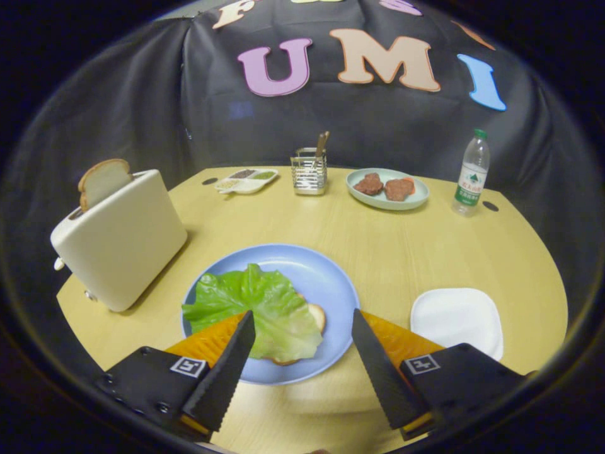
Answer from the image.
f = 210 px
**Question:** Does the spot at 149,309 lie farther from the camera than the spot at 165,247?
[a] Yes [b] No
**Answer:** [b] No

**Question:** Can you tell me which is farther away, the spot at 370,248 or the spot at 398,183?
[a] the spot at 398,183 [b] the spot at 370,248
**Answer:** [a] the spot at 398,183

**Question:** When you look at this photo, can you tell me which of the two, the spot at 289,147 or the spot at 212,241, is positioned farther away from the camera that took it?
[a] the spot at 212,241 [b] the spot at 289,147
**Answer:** [b] the spot at 289,147

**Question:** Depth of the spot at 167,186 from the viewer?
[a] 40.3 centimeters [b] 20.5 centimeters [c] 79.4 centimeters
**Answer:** [c] 79.4 centimeters

